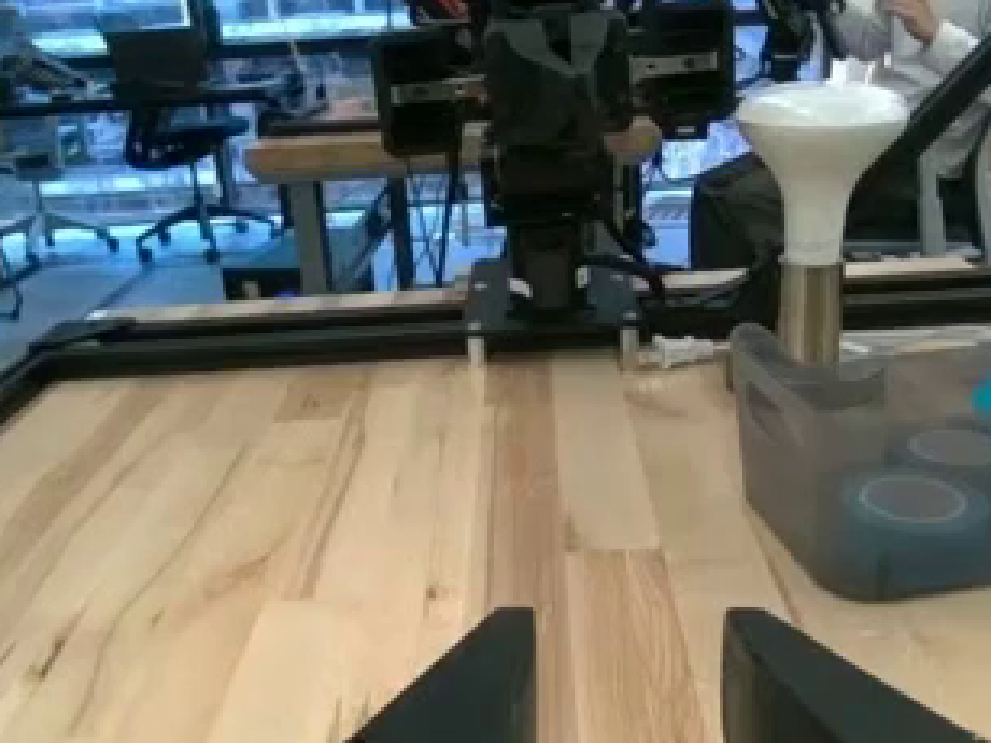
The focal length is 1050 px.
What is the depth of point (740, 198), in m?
2.37
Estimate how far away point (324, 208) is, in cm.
207.7
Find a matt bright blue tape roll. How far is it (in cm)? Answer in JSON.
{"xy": [908, 550], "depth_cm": 41.6}
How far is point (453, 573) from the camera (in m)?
0.47
